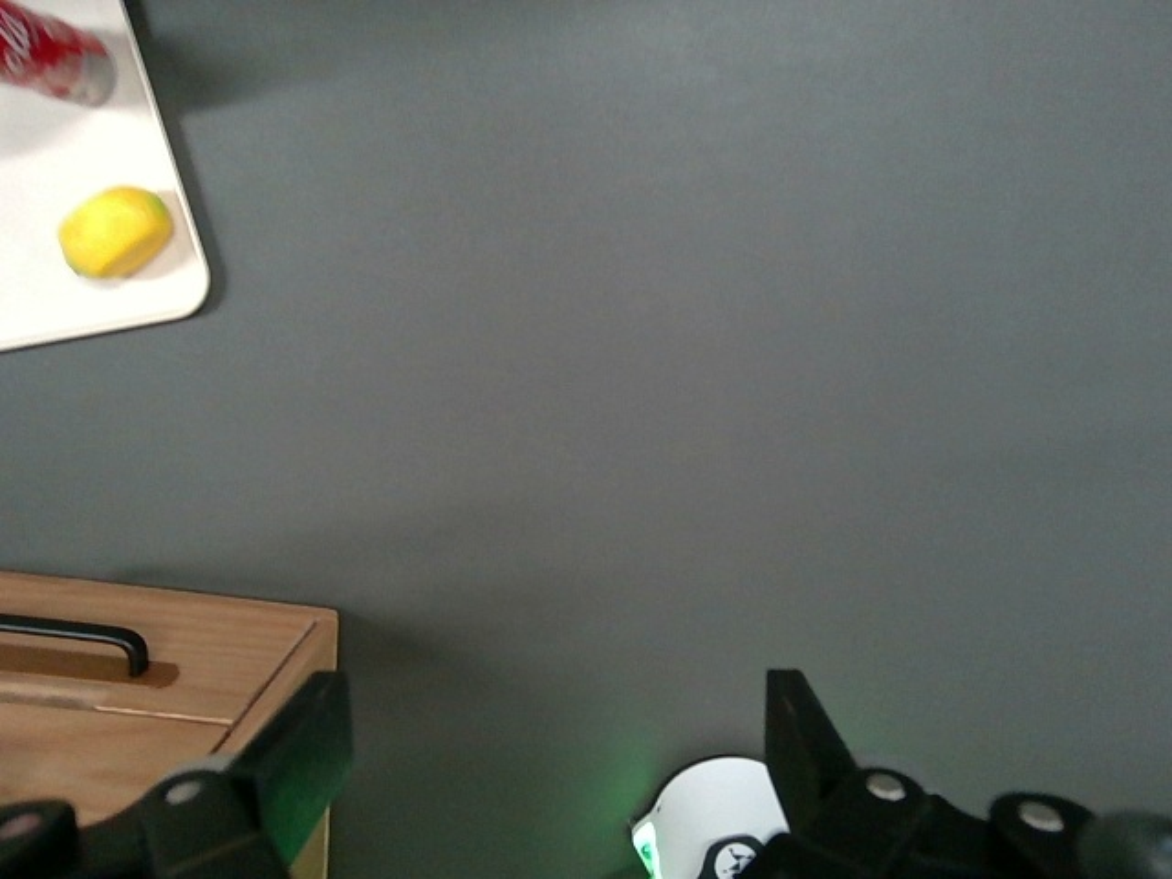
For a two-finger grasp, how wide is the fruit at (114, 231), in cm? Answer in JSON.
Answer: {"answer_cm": 7.8}
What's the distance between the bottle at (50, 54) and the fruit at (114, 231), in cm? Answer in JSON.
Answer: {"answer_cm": 10.9}
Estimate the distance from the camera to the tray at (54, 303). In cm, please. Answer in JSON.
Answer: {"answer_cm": 53.9}
